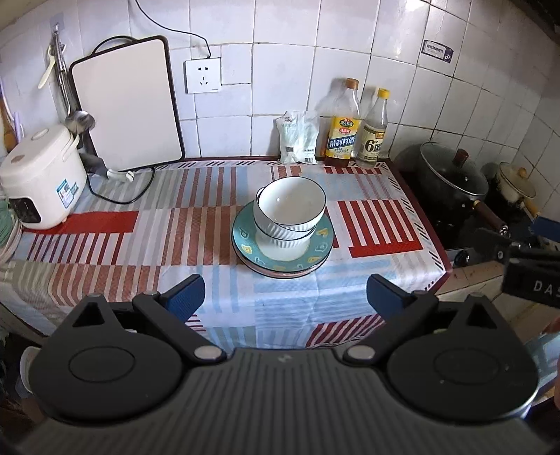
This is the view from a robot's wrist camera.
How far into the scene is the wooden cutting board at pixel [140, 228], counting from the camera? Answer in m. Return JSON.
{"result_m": null}
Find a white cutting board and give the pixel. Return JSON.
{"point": [130, 105]}
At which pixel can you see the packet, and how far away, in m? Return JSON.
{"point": [298, 137], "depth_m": 0.682}
